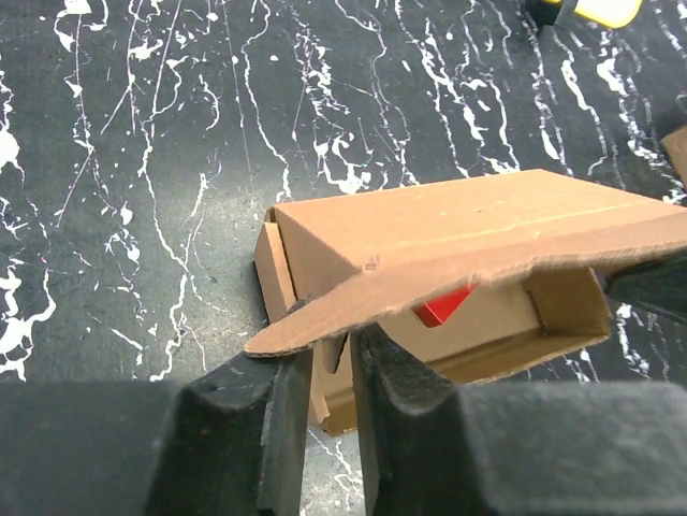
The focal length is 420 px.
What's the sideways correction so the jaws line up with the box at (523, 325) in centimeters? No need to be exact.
right 12 cm
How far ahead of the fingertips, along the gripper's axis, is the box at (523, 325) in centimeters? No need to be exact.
6 cm
